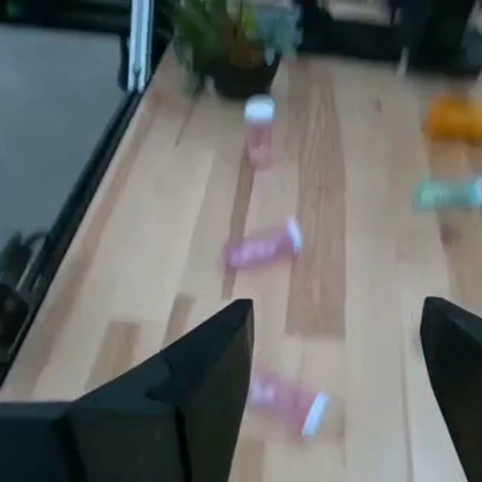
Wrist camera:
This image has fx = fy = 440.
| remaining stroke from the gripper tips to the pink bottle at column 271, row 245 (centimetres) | 25 |
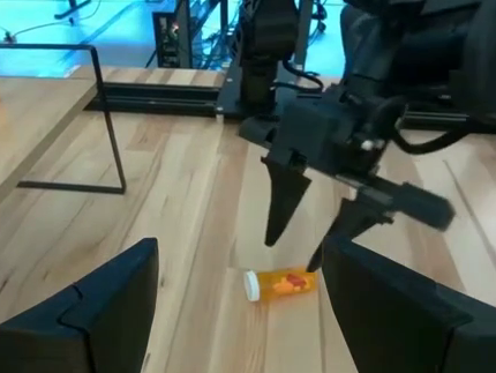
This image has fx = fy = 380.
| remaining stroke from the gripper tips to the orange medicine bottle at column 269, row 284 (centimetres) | 19 |
